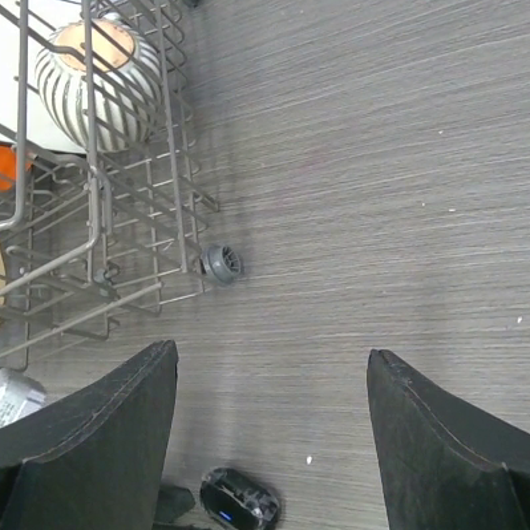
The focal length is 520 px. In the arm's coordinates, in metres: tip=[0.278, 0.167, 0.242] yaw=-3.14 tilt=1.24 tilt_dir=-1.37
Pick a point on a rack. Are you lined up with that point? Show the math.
Rack: pixel (98, 229)
Going straight down, the gripper lands at: (451, 424)
Gap right in the image ~ -0.149 m
Gap up in the image ~ 0.101 m
Image right, in the arm's axes = (cos(yaw), sin(yaw)) = (cos(-3.14), sin(-3.14)) = (-1.000, -0.002)
Image up, in the arm's axes = (-sin(yaw), cos(yaw)) = (0.002, -1.000)
Move = gap right * image right + gap up * image up = -0.149 * (-1.000, -0.002) + 0.101 * (0.002, -1.000) = (0.149, -0.101) m
Goal = tip + move = (0.278, 0.167) + (0.149, -0.101) = (0.427, 0.066) m
Length of the move = sqrt(0.149**2 + (-0.101)**2) = 0.180 m
Lined up (within 0.02 m)? 0.180 >= 0.02, so no
